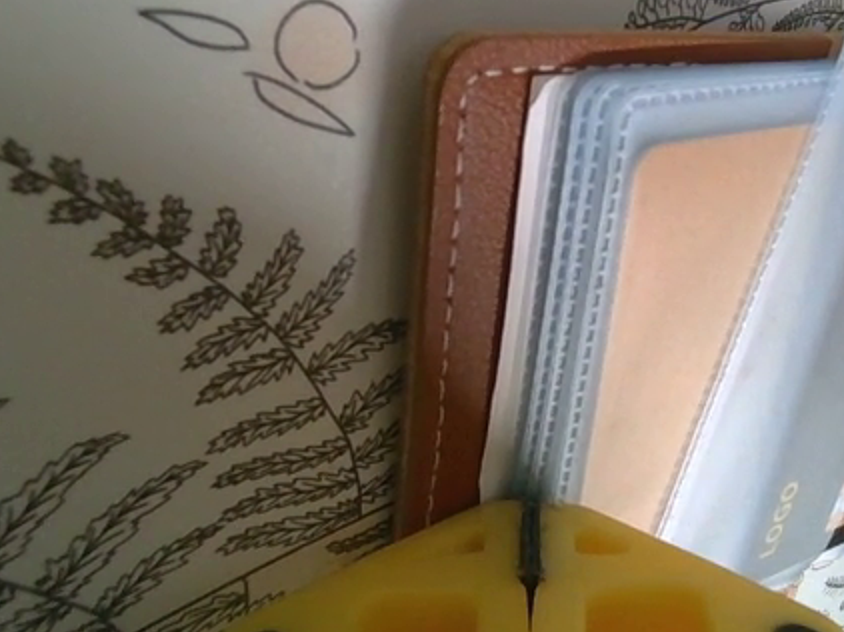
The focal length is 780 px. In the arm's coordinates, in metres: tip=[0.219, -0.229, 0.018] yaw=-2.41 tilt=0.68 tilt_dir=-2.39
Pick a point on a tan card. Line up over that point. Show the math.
Tan card: pixel (707, 317)
Where the gripper would land: (490, 509)
Offset right in the picture ≈ 0.025 m
Offset up in the picture ≈ 0.023 m
Picture right, in the arm's axes = (cos(yaw), sin(yaw)) = (cos(-2.41), sin(-2.41)) = (-0.744, -0.668)
Picture up, in the arm's axes = (-sin(yaw), cos(yaw)) = (0.668, -0.744)
Move = offset right * picture right + offset up * picture up = 0.025 * (-0.744, -0.668) + 0.023 * (0.668, -0.744) = (-0.003, -0.034) m
Goal = tip + move = (0.219, -0.229) + (-0.003, -0.034) = (0.216, -0.263) m
Length of the move = sqrt((-0.003)^2 + (-0.034)^2) = 0.034 m
Lined up already (within 0.02 m)? 0.034 >= 0.02, so no
